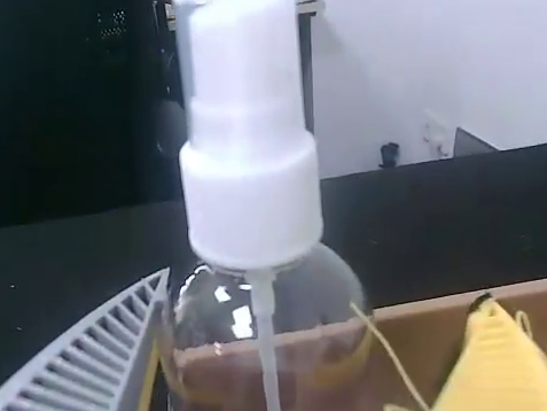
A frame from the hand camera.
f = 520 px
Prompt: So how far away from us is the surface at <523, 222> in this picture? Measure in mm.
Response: 312 mm

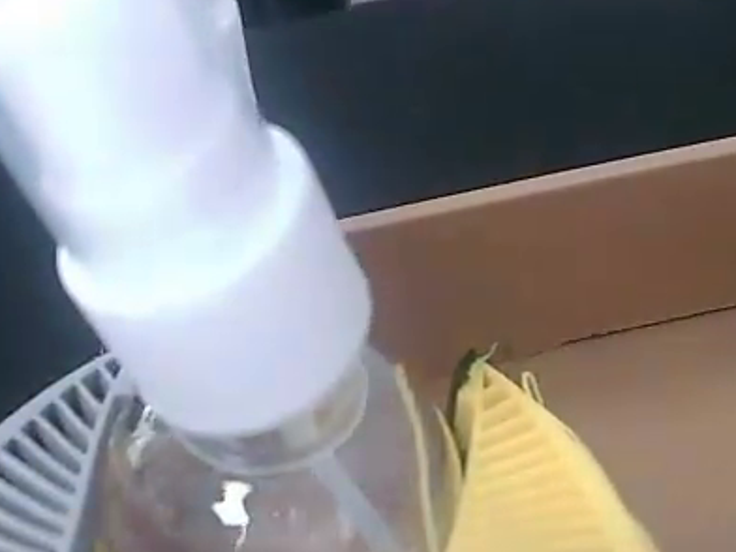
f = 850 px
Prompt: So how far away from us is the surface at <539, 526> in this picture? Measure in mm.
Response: 96 mm

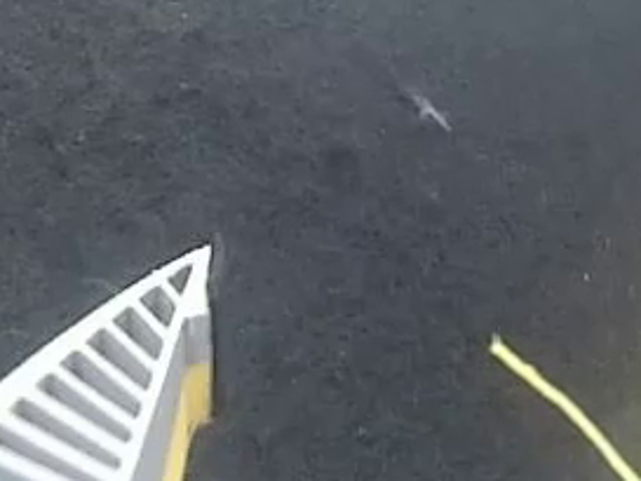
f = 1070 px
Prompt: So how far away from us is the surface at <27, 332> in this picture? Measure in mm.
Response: 218 mm

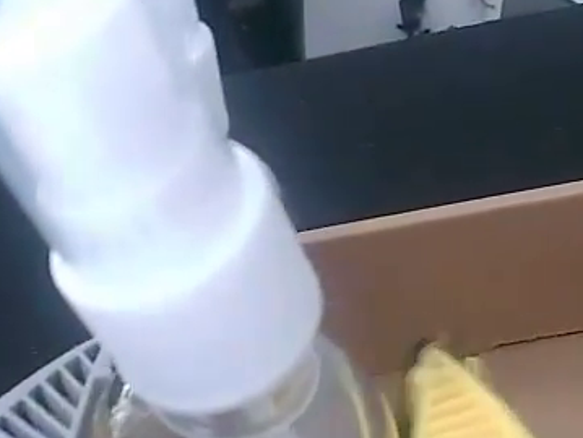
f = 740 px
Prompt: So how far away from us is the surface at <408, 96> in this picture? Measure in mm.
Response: 382 mm

